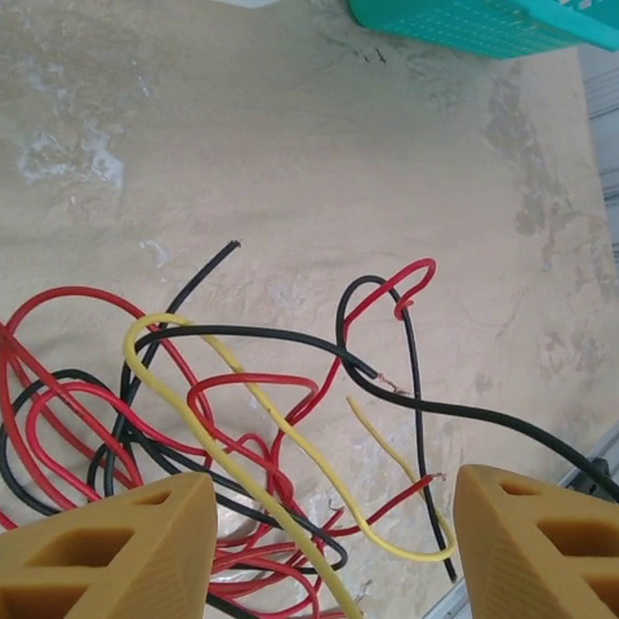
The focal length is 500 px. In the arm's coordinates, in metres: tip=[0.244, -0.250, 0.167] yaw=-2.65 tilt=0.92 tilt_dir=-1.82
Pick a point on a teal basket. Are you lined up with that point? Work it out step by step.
Teal basket: at (499, 29)
Where the gripper would land if lowered straight down: (96, 437)
Offset right in the picture: about 0.217 m
Offset up in the picture: about 0.258 m
Picture right, in the arm's axes = (cos(yaw), sin(yaw)) = (cos(-2.65), sin(-2.65)) = (-0.882, -0.472)
Picture up, in the arm's axes = (-sin(yaw), cos(yaw)) = (0.472, -0.882)
Move = offset right * picture right + offset up * picture up = 0.217 * (-0.882, -0.472) + 0.258 * (0.472, -0.882) = (-0.070, -0.330) m
Goal = tip + move = (0.244, -0.250) + (-0.070, -0.330) = (0.174, -0.580) m
Length of the move = sqrt((-0.070)^2 + (-0.330)^2) = 0.337 m
Lined up (within 0.02 m)? 0.337 >= 0.02, so no
